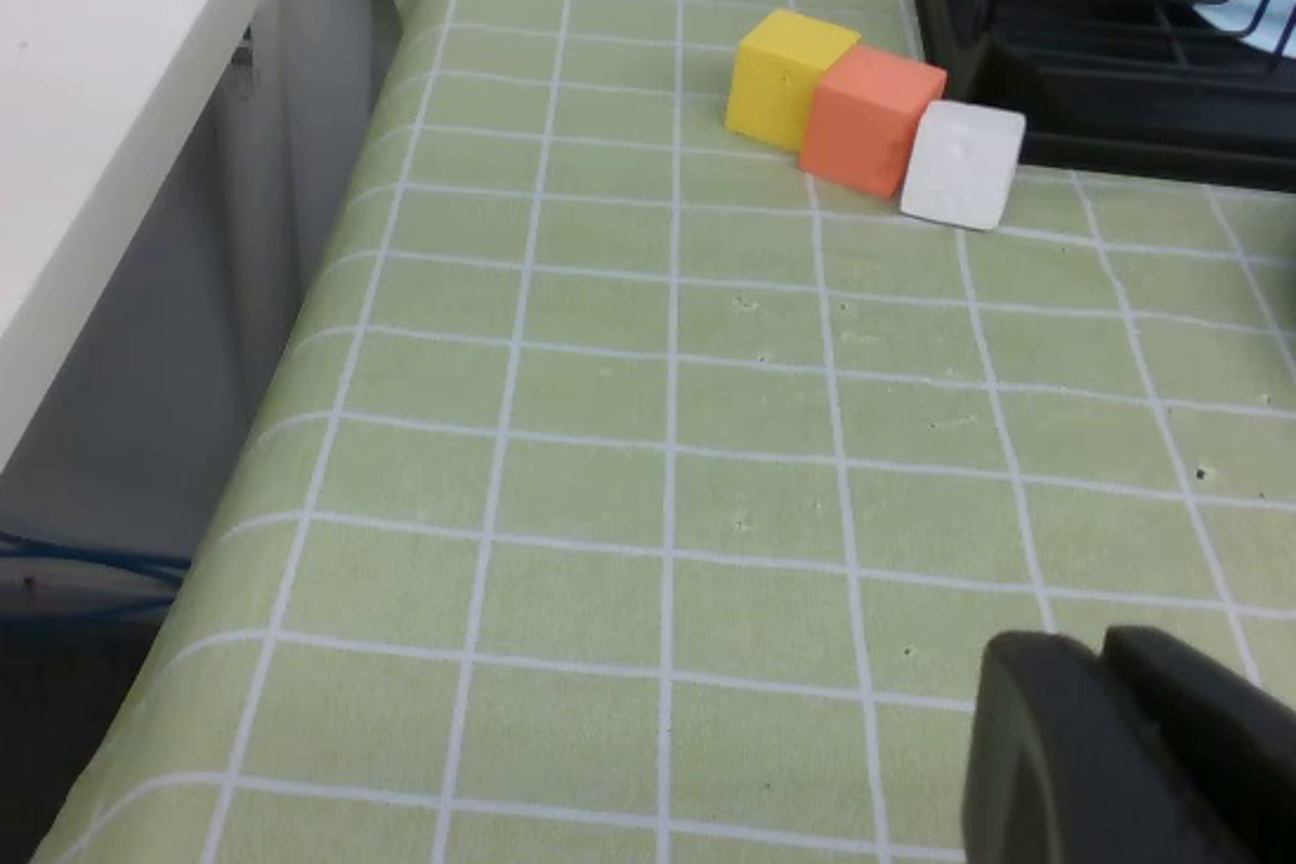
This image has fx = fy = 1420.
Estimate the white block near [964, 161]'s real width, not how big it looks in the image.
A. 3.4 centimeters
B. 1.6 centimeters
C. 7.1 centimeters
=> A
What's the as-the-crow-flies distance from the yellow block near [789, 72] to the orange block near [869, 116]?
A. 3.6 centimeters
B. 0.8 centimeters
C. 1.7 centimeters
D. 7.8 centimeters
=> A
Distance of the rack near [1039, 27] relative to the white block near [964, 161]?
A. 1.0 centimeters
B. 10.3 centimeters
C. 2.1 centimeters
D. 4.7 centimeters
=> B
